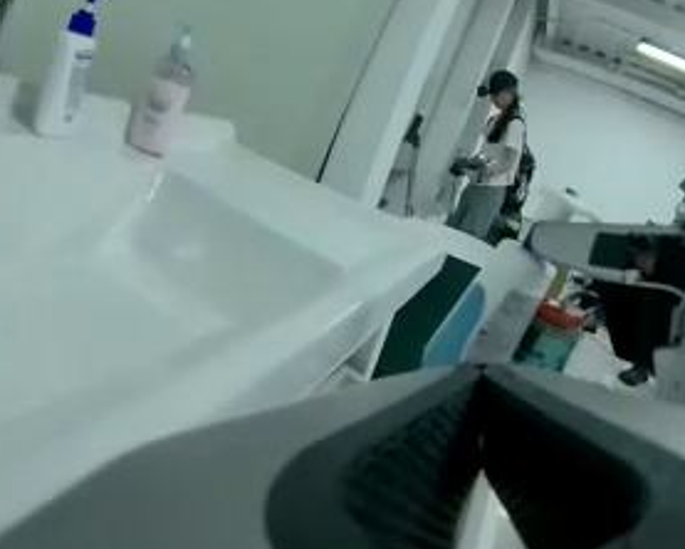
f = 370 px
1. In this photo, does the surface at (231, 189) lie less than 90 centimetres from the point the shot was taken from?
Yes
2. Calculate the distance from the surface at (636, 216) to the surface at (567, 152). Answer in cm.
Around 107.4 centimetres
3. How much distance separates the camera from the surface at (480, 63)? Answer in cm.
Around 196.7 centimetres
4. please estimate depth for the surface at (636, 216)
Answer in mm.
Around 3124 millimetres
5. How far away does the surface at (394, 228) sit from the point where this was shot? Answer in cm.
Around 56.6 centimetres
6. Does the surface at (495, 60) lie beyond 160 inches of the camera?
No
